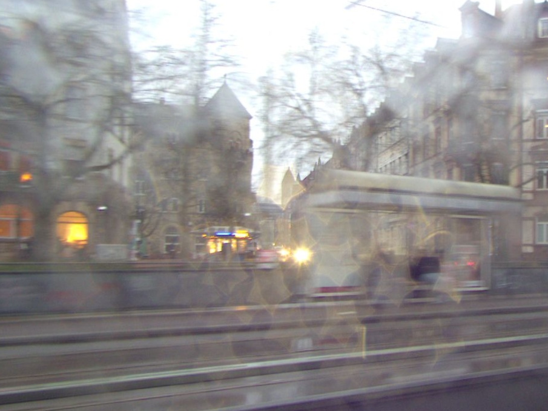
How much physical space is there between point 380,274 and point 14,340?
23.7 feet

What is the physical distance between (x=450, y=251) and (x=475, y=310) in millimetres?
2455

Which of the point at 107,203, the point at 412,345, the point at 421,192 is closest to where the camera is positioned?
the point at 421,192

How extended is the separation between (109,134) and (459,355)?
33.7 meters

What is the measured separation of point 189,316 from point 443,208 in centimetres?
709

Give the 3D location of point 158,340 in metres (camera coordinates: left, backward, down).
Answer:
(1.68, -9.05, 1.93)

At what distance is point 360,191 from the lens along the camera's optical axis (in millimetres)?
12068

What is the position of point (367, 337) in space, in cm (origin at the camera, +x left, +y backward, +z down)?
(-207, -1289, 280)

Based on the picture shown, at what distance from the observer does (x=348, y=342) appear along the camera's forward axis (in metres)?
13.2

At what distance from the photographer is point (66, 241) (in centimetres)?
3929

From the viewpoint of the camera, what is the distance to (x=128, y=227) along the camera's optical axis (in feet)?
177

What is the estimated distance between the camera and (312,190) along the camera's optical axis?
1285 cm

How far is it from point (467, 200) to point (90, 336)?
8.49 metres

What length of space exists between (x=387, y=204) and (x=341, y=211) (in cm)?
139

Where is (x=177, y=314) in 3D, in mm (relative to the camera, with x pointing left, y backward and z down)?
(1676, -10771, 1861)

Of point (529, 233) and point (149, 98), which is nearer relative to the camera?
point (149, 98)

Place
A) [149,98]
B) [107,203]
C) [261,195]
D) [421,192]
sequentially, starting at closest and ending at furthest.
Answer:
1. [421,192]
2. [261,195]
3. [149,98]
4. [107,203]

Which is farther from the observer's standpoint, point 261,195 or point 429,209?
point 261,195

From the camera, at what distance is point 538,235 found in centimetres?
4132

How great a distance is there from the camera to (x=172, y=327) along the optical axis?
31.9ft

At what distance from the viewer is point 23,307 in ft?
34.8

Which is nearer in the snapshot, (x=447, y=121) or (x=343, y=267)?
(x=343, y=267)

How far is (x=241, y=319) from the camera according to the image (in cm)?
1026
